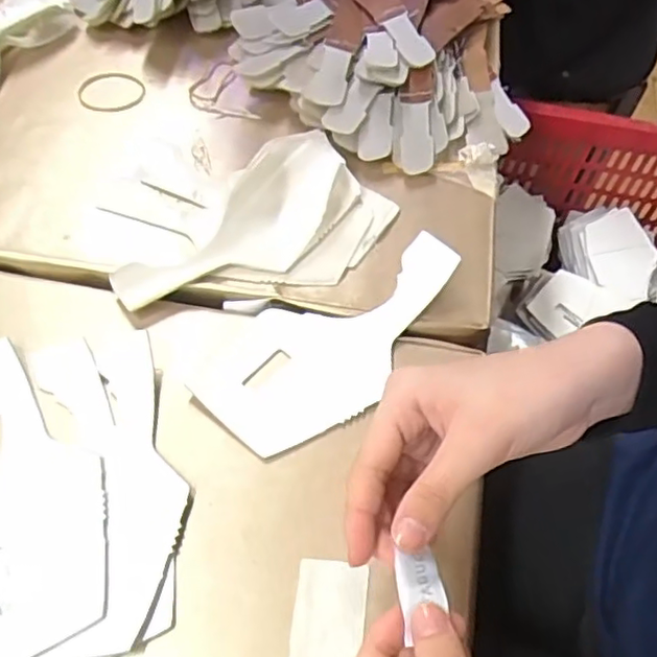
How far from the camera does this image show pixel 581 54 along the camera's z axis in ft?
3.02

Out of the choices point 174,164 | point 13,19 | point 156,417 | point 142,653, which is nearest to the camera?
point 142,653

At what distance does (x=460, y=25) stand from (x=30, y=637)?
0.51 meters

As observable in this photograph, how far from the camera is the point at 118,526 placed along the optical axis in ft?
1.11

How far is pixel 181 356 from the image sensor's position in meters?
0.40

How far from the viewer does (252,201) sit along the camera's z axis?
439mm

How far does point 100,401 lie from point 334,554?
0.16 m

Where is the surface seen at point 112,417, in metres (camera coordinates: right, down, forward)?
(-0.127, 0.052, 0.377)

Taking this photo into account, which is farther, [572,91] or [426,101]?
[572,91]

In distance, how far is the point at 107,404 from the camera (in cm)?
38.0

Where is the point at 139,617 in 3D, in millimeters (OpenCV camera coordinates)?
(-95, 145, 316)

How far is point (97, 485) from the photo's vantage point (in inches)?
13.82

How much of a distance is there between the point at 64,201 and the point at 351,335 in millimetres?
221

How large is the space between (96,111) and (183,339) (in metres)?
0.21

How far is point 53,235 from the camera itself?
437 millimetres

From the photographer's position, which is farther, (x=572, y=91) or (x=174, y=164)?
(x=572, y=91)

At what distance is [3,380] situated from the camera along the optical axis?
38.2cm

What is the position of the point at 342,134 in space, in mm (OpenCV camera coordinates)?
(9, -137, 470)

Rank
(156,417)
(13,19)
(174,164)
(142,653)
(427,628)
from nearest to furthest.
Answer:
1. (427,628)
2. (142,653)
3. (156,417)
4. (174,164)
5. (13,19)

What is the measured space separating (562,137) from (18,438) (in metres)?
0.68

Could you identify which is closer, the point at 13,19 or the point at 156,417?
the point at 156,417

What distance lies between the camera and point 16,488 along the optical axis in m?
0.35

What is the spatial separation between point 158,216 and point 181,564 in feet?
0.77
